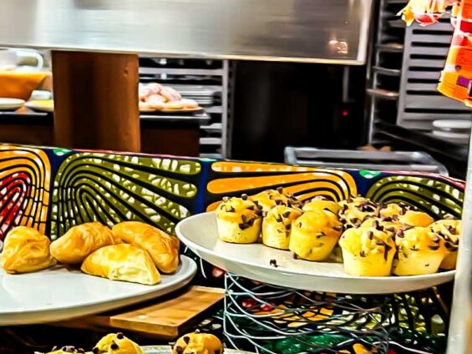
the wooden post near (95,101) - width (centimetres) ... 12
the wooden post near (95,101) camera depth (centimetres) ... 150
